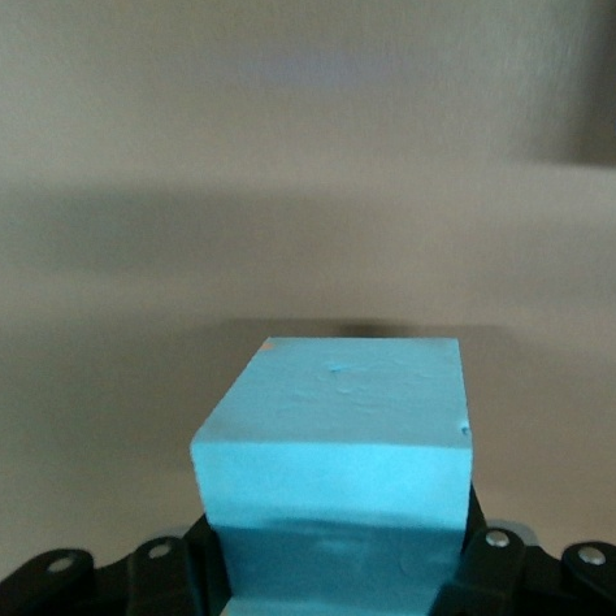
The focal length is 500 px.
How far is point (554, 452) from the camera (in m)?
0.213
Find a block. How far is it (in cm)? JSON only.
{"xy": [332, 459], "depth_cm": 10.8}
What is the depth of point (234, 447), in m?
0.108
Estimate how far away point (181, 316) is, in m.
0.198
